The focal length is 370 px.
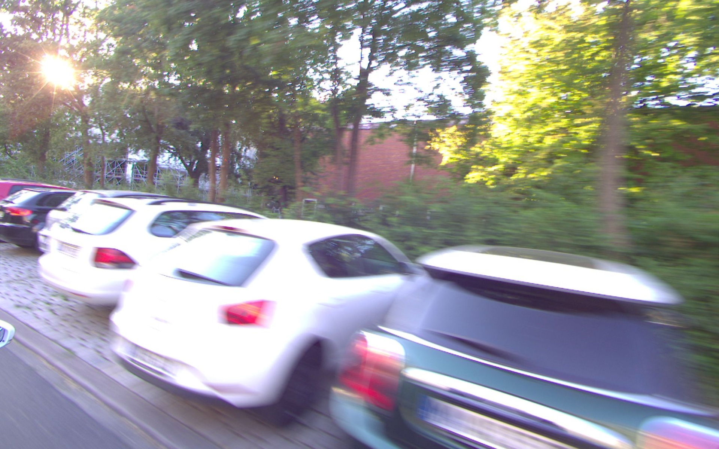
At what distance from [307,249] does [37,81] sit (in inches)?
672

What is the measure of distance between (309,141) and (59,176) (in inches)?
623

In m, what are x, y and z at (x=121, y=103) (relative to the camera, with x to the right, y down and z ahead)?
(-8.71, -4.58, 13.41)

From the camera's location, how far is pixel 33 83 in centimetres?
1376

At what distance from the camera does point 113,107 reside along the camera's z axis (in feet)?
44.0

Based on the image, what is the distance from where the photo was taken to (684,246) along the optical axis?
14.8ft

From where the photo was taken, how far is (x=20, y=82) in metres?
14.3

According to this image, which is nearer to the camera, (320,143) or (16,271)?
(16,271)

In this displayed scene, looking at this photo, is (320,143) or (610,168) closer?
(610,168)

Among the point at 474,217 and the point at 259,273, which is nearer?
the point at 259,273

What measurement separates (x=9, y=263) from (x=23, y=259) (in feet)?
1.74

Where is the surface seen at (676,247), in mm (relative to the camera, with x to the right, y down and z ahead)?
(3901, 148, 4573)

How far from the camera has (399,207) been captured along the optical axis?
8.12 m

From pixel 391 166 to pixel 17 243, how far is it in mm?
22107

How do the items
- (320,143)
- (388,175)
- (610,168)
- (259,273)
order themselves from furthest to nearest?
(388,175), (320,143), (610,168), (259,273)

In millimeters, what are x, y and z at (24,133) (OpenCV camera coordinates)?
(-16968, -4915, 18605)

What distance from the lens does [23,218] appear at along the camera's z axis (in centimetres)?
718

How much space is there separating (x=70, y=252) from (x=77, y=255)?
0.48 feet

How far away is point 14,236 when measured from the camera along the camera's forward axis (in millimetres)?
7436

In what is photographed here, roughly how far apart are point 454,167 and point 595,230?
54.9 ft

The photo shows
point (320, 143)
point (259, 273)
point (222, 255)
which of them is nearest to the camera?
point (222, 255)

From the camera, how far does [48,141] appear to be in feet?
66.1

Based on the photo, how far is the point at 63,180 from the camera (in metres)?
18.6
